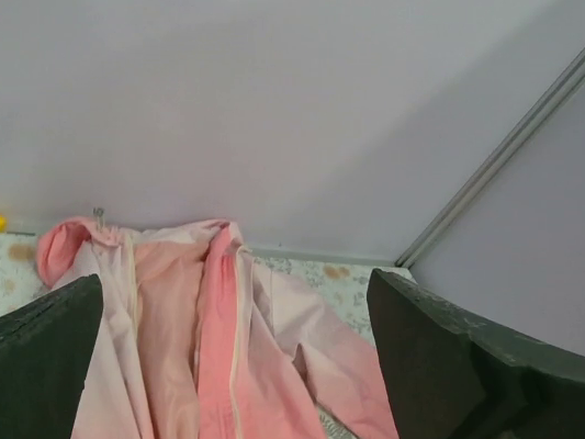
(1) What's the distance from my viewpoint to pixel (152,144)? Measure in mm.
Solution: Somewhere near 719 millimetres.
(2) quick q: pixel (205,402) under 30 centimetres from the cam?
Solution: no
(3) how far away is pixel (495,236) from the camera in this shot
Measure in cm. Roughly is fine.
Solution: 103 centimetres.
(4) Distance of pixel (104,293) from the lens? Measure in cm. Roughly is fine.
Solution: Close to 65 centimetres.
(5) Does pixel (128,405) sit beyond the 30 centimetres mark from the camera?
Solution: yes
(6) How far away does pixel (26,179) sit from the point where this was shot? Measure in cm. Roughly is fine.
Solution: The camera is 68 centimetres from pixel (26,179).
